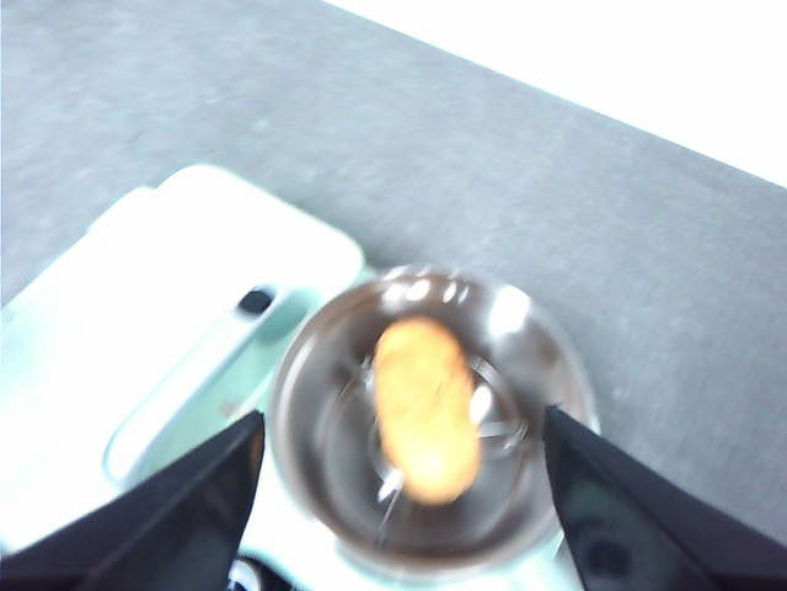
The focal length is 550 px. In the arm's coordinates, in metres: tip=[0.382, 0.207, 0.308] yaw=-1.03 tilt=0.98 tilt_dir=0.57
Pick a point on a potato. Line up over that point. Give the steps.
Potato: pixel (422, 376)
Spot straight below the gripper: (413, 549)
Offset right in the picture ≈ 0.005 m
Offset up in the picture ≈ 0.079 m
Picture right, in the arm's axes = (cos(yaw), sin(yaw)) = (cos(-1.03), sin(-1.03)) = (0.515, -0.857)
Picture up, in the arm's axes = (-sin(yaw), cos(yaw)) = (0.857, 0.515)
Move = offset right × picture right + offset up × picture up = 0.005 × (0.515, -0.857) + 0.079 × (0.857, 0.515) = (0.070, 0.036) m
New position = tip + move = (0.382, 0.207) + (0.070, 0.036) = (0.452, 0.243) m
Distance to move = √(0.070² + 0.036²) = 0.079 m
Lined up to begin with (within 0.02 m)? 0.079 ≥ 0.02, so no
